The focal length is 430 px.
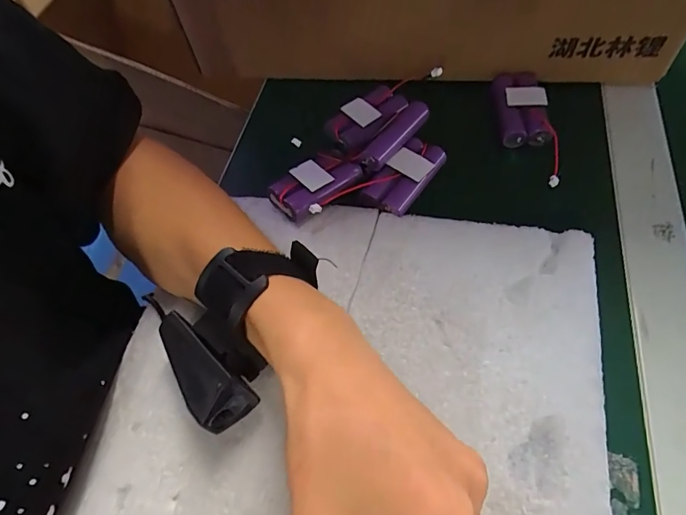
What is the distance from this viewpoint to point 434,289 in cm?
27.3

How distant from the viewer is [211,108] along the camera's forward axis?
64.1 cm

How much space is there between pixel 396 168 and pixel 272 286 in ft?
0.502

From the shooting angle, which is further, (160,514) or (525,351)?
(525,351)

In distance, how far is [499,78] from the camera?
36.8 cm

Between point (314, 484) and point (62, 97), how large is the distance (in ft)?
0.731

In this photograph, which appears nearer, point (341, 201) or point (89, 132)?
point (89, 132)

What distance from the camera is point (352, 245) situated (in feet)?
0.965

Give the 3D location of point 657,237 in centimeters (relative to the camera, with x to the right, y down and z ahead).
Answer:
(21.4, -1.4, 29.2)

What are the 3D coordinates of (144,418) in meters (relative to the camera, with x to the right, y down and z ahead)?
(-0.114, 0.092, 0.246)

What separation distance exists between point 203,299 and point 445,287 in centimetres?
14.7

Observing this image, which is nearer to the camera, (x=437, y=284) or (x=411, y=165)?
(x=437, y=284)

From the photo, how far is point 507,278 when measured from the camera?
270mm

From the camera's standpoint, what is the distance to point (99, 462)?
0.235 metres

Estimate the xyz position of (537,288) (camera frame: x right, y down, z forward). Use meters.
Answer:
(0.122, 0.019, 0.268)

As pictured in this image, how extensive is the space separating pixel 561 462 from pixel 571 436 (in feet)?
0.047

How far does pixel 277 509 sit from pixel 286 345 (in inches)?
3.78

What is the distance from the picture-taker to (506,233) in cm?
29.0

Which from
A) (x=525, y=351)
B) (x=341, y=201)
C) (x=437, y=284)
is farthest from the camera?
(x=341, y=201)

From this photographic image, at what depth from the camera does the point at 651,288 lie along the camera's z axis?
0.905 ft

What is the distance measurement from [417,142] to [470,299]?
0.137 meters

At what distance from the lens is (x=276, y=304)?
0.675 ft

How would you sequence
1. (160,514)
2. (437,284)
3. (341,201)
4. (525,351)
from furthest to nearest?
(341,201) > (437,284) > (525,351) > (160,514)
